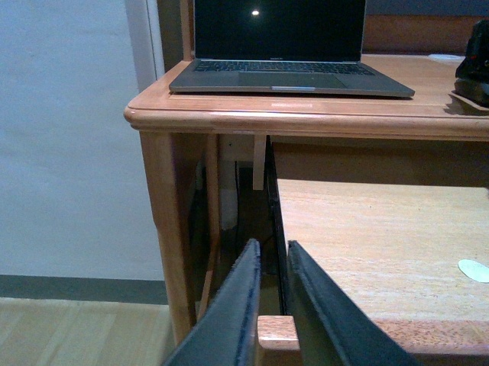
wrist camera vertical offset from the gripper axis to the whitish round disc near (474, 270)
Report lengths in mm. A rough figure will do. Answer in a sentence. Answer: You need 110 mm down.
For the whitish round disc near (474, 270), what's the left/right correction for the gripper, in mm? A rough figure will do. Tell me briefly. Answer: Roughly 176 mm right for the whitish round disc near (474, 270).
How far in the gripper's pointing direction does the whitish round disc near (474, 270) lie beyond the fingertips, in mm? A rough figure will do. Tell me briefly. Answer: Looks like 99 mm.
